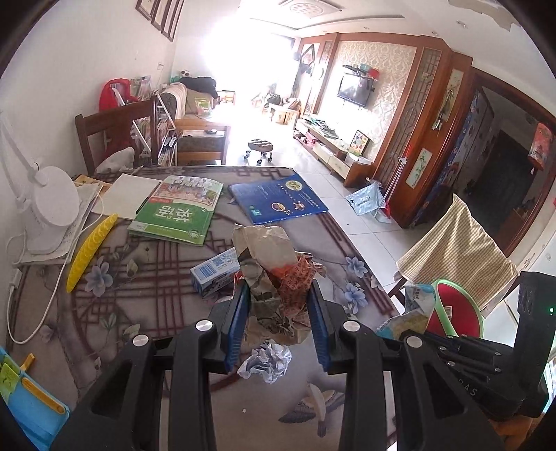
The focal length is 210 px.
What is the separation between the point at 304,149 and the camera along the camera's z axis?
11.355 ft

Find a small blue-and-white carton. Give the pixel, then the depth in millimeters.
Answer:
(214,272), 337 millimeters

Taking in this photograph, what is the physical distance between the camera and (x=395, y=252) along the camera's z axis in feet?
6.201

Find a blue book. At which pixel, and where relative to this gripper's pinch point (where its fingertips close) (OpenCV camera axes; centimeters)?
(278,198), offset (0.1, -14.0, 49.1)

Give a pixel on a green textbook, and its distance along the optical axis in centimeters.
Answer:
[177, 212], 47.2 centimeters

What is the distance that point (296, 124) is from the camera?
3.707m

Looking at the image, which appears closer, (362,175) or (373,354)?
(373,354)

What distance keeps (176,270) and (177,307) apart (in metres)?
0.080

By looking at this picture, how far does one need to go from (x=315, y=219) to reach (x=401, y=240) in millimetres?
1948

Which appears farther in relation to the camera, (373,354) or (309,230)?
(309,230)

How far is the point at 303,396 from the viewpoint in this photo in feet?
0.836

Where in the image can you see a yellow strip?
(92, 250)

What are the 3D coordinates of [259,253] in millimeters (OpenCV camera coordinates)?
(-10, 10, 114)

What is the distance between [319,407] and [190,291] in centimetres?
29.4

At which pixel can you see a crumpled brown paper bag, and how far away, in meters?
[268, 264], 0.112 meters

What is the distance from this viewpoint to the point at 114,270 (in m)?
0.325

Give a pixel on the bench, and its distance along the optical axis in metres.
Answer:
[146, 278], 0.340 metres

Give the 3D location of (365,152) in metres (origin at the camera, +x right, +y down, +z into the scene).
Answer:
(1.241, -1.169, 2.710)

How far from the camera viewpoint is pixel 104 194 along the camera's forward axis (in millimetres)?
452

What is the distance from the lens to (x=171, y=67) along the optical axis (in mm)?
2234

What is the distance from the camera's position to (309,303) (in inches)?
4.19

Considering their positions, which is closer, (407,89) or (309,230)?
(309,230)

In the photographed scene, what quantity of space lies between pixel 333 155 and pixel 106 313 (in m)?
3.023
